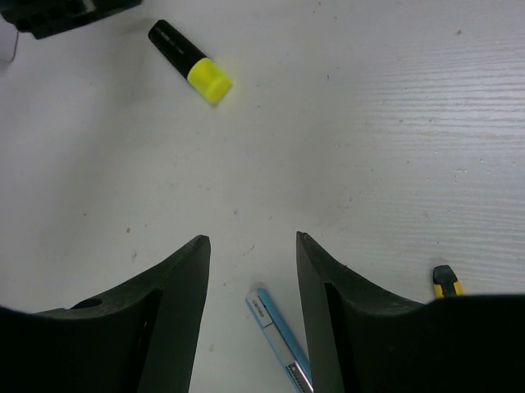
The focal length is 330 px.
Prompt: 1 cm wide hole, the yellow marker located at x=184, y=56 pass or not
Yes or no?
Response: No.

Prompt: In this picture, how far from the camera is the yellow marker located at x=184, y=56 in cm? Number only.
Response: 27.8

